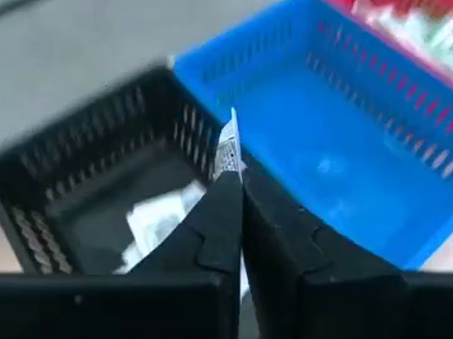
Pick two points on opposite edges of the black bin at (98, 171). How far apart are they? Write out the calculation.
Physical size: about 11.1 cm
Edges: (7, 238), (216, 121)
Size in the image = sqrt((216 - 7)^2 + (238 - 121)^2) = 240 px
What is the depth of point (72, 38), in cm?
158.7
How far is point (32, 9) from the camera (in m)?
1.694
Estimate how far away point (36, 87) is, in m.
1.450
